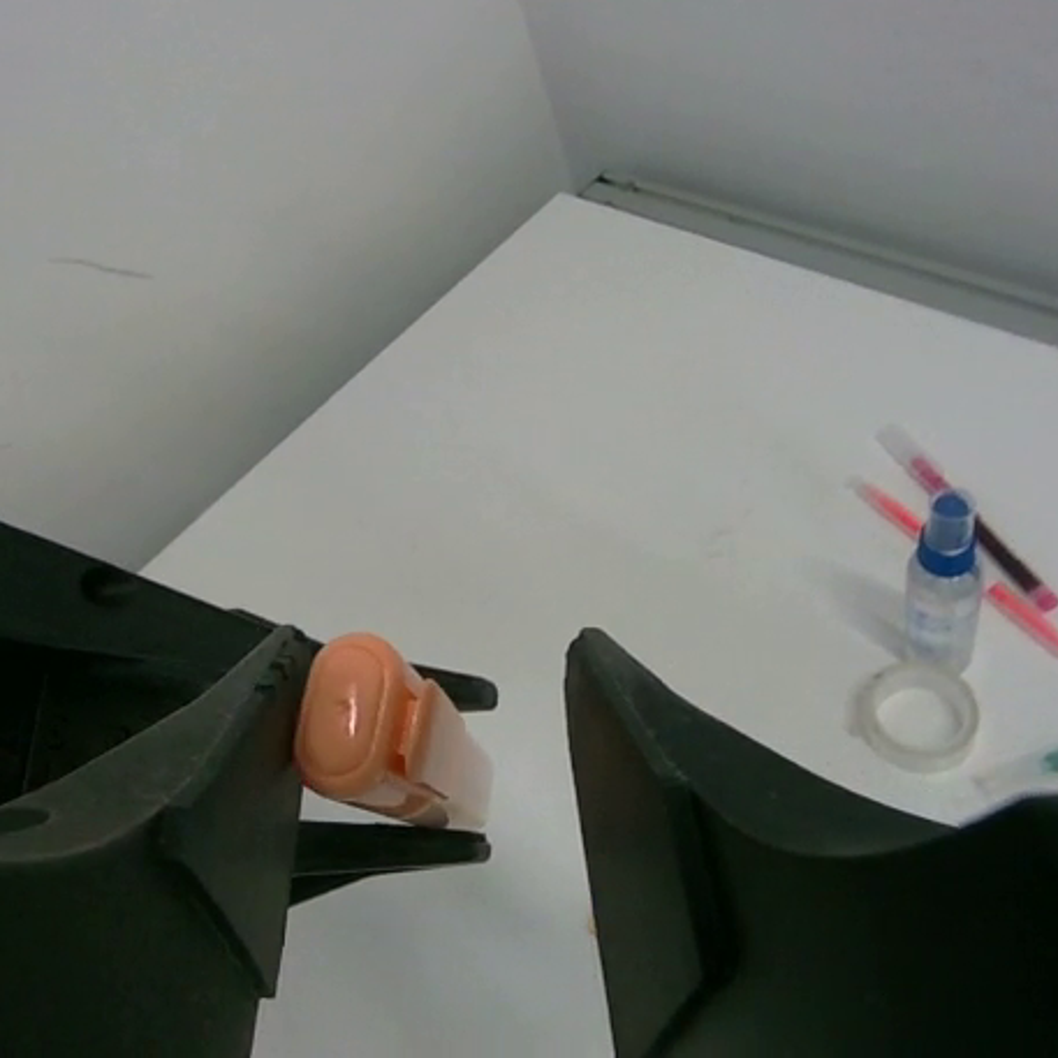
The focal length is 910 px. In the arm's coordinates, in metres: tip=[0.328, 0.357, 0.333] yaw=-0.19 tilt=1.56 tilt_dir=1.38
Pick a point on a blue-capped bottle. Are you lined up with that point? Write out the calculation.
Blue-capped bottle: at (943, 577)
Where the gripper would land if it went straight down: (721, 1051)
Error right in the picture ~ 0.137 m
Error up in the picture ~ 0.152 m
Picture right, in the arm's axes = (cos(yaw), sin(yaw)) = (cos(-0.19), sin(-0.19)) = (0.982, -0.189)
Picture up, in the arm's axes = (-sin(yaw), cos(yaw)) = (0.189, 0.982)
Move = error right * picture right + error up * picture up = 0.137 * (0.982, -0.189) + 0.152 * (0.189, 0.982) = (0.163, 0.123) m
Goal = tip + move = (0.328, 0.357) + (0.163, 0.123) = (0.491, 0.480) m
Distance to move = sqrt(0.163**2 + 0.123**2) = 0.204 m
Lined up (within 0.02 m)? 0.204 >= 0.02, so no
